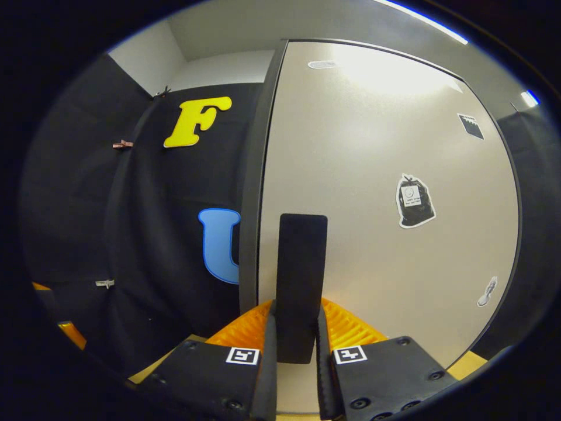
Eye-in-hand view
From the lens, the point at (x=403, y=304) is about 12.2 centimeters away.
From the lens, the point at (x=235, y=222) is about 61.7 centimeters away.
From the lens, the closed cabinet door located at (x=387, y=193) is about 13.9 centimeters away.
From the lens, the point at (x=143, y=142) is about 71.3 centimeters away.
